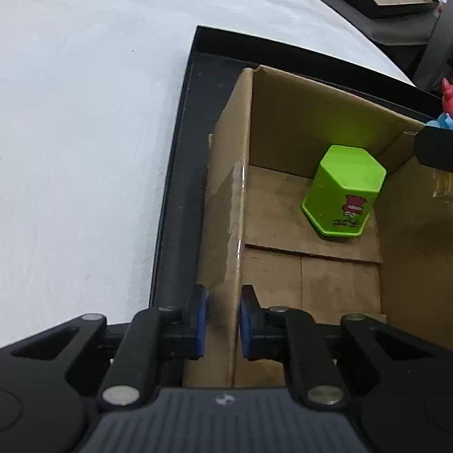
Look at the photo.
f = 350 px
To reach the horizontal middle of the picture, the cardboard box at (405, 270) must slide left.
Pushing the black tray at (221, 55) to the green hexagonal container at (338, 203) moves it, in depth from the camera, closer
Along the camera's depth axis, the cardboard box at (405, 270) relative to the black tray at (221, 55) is closer.
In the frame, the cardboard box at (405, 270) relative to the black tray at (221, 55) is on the right.
